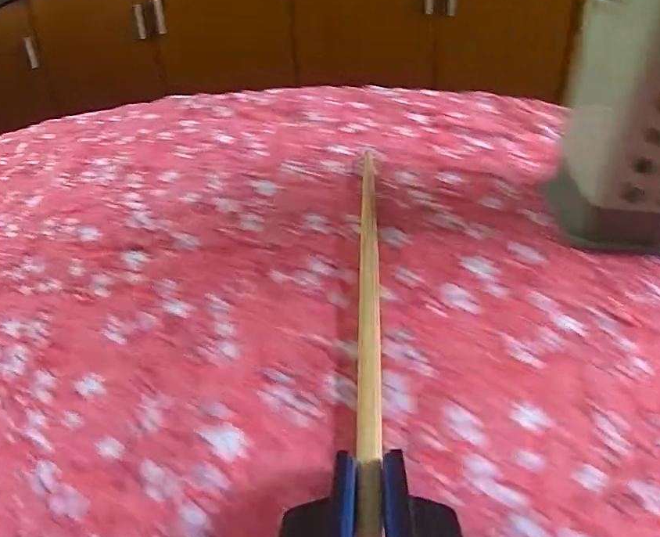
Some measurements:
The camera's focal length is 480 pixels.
(1) Need depth of the spot at pixel x=277, y=60 from the camera.
[a] 253.2 centimetres
[b] 122.9 centimetres
Solution: [b] 122.9 centimetres
(2) Could you figure out which of the spot at pixel x=241, y=251 and the spot at pixel x=331, y=531 is farther away?
[a] the spot at pixel x=241, y=251
[b] the spot at pixel x=331, y=531
Solution: [a] the spot at pixel x=241, y=251
(3) More than 20 centimetres between the camera and the spot at pixel x=505, y=429?
[a] Yes
[b] No
Solution: [b] No
(4) I want to know how far the spot at pixel x=227, y=214 is from the camera.
[a] 21.4 centimetres
[b] 12.7 centimetres
Solution: [a] 21.4 centimetres
(5) How far off is the spot at pixel x=386, y=285 from whoever took this picture?
[a] 8.8 centimetres
[b] 34.9 centimetres
[c] 17.5 centimetres
[d] 69.5 centimetres
Solution: [c] 17.5 centimetres
(6) Give me the depth of the spot at pixel x=545, y=337.
[a] 8.5 centimetres
[b] 50.5 centimetres
[c] 15.4 centimetres
[d] 27.9 centimetres
Solution: [c] 15.4 centimetres
